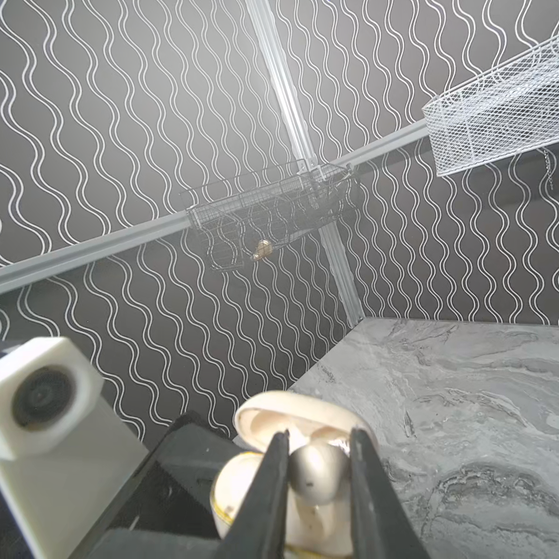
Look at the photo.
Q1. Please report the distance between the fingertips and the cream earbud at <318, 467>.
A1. 0.006 m

